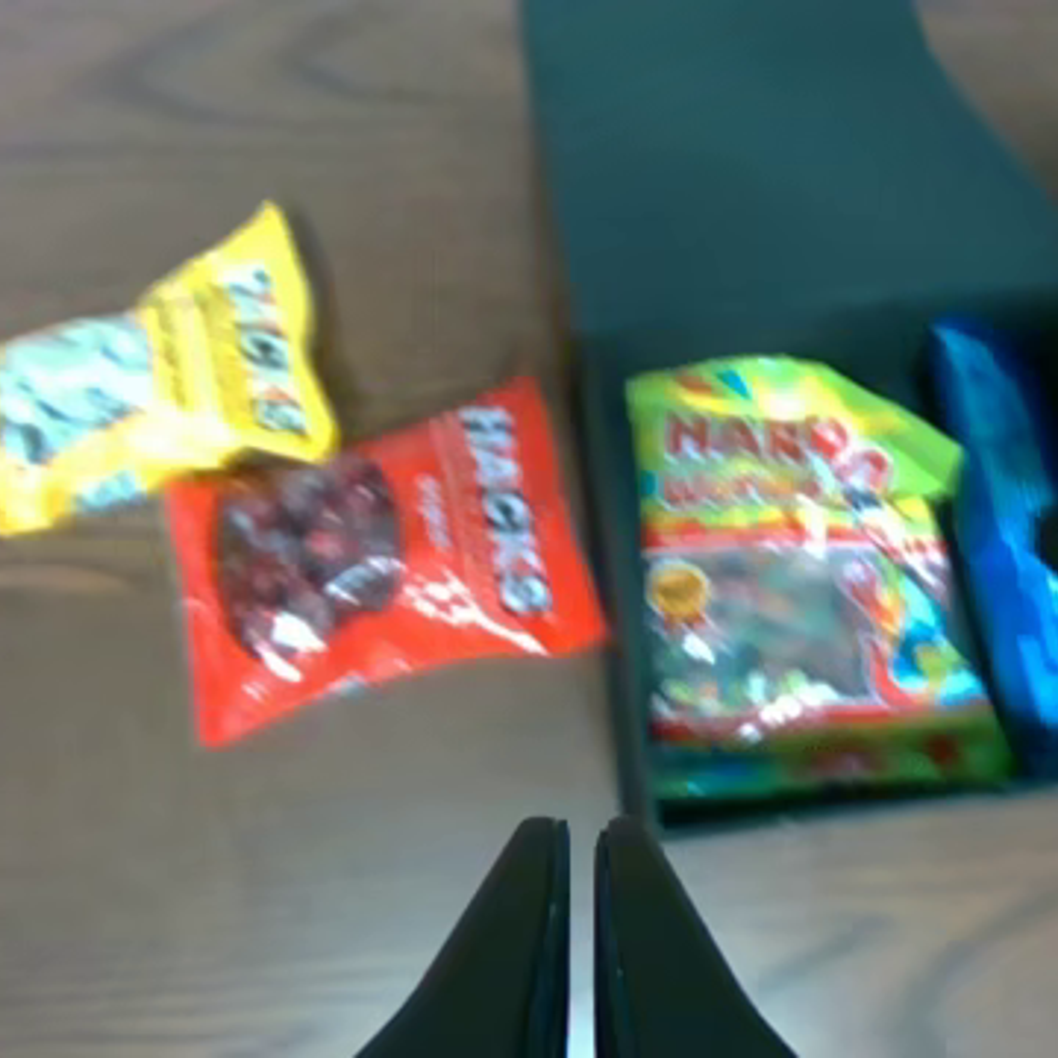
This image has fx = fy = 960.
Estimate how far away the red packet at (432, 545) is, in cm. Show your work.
Actual span ≈ 15.5 cm
Endpoints: (185, 612), (566, 510)
Apparent span = sqrt((566 - 185)^2 + (612 - 510)^2) = 394 px
Distance = focal length * actual span / apparent span = 960 * 15.5 / 394 = 37.8 cm
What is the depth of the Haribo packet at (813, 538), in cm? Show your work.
Actual span ≈ 16.6 cm
Endpoints: (801, 358), (831, 781)
Apparent span = sqrt((831 - 801)^2 + (781 - 358)^2) = 424 px
Distance = focal length * actual span / apparent span = 960 * 16.6 / 424 = 37.6 cm
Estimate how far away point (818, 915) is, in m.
0.37
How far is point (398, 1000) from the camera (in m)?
0.36
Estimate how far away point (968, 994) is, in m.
0.37
